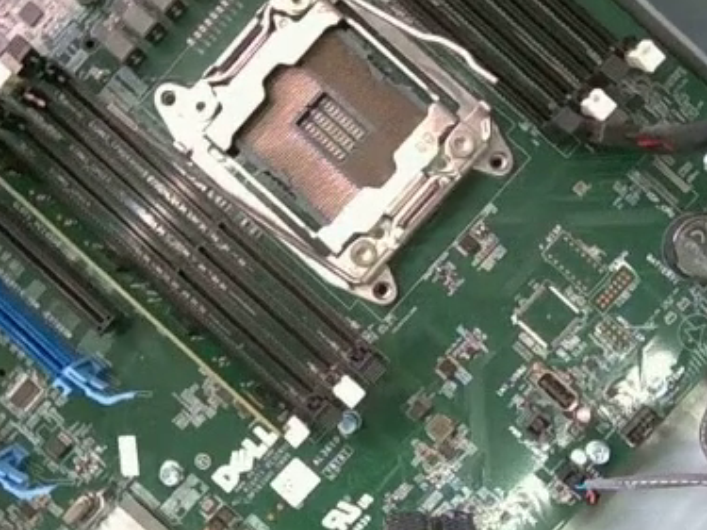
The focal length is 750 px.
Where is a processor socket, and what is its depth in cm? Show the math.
Pixel: (327, 123)
Edges: (241, 33), (437, 203)
Apparent size = √((437 − 241)² + (203 − 33)²) = 259 px
Actual size ≈ 8.4 cm
Distance from the camera = focal length × actual size / apparent size = 750 × 8.4 / 259 = 24.3 cm
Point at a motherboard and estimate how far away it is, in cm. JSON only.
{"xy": [213, 242], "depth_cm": 24.5}
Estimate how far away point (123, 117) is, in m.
0.245
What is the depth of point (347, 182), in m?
0.241
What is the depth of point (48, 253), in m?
0.241
